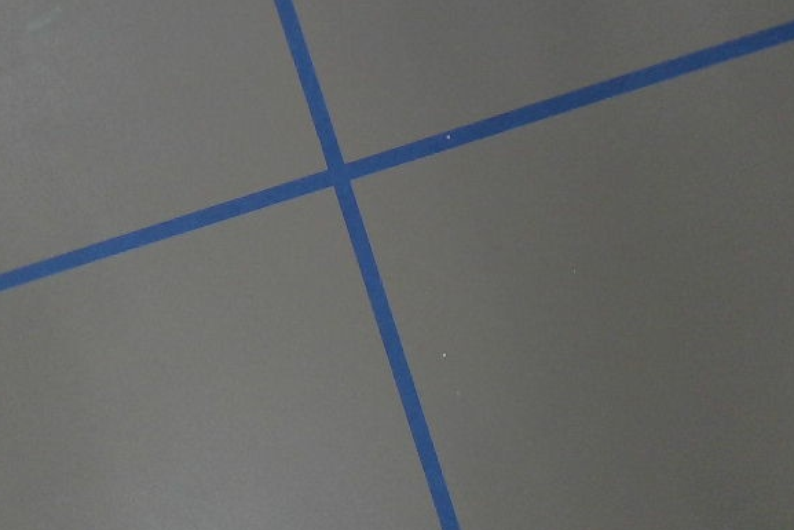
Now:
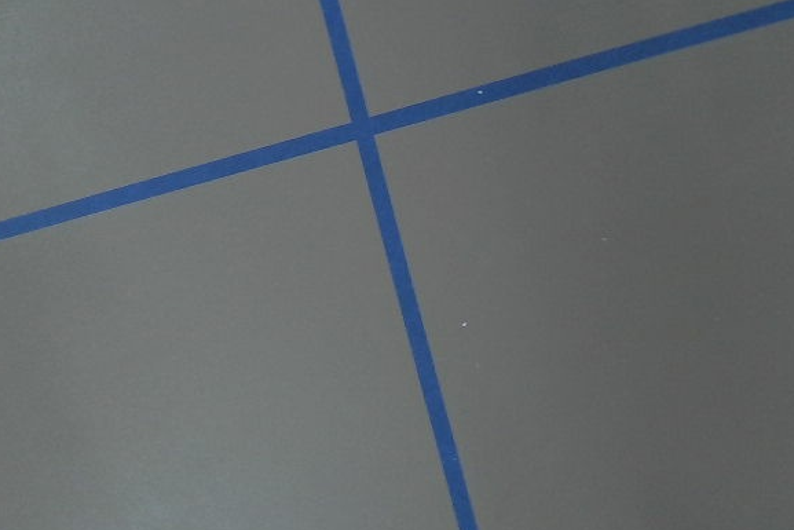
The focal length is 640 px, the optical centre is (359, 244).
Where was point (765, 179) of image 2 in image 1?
[723, 208]
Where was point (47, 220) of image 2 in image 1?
[50, 271]
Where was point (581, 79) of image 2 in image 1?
[543, 120]
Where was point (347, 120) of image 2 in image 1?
[324, 167]
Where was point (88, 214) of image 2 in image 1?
[88, 263]
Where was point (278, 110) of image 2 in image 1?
[260, 161]
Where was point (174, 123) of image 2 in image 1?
[163, 176]
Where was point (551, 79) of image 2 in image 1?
[514, 121]
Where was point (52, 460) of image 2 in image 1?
[64, 493]
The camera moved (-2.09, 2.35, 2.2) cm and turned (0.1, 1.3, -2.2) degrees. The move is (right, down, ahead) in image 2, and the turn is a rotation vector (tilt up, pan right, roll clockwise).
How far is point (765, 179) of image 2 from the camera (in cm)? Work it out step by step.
In image 1: (723, 208)
Lens distortion: small
With the camera's turn undone = (723, 208) rotated by (-0.1, -1.3, 2.2) degrees = (705, 223)
Disparity in x = 705 − 765 = -60 px
Pixels from centre = 705 − 359 = 346 px
Depth = (focal length × move right − pixels from centre × move ahead) / disparity = (640 × (-2.09) − 346 × 2.2) / (-60) = (-1337.6 − 761.2) / (-60) = -2098.8 / (-60) = 35.0 cm
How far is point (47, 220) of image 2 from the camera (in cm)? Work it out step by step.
In image 1: (50, 271)
Lens distortion: small
With the camera's turn undone = (50, 271) rotated by (-0.1, -1.3, 2.2) degrees = (31, 260)
Disparity in y = 260 − 220 = 40 px
Pixels from centre = 260 − 244 = 16 px
Depth = (focal length × move down − pixels from centre × move ahead) / disparity = (640 × 2.35 − 16 × 2.2) / 40 = (1504 − 35.2) / 40 = 1468.8 / 40 = 36.7 cm
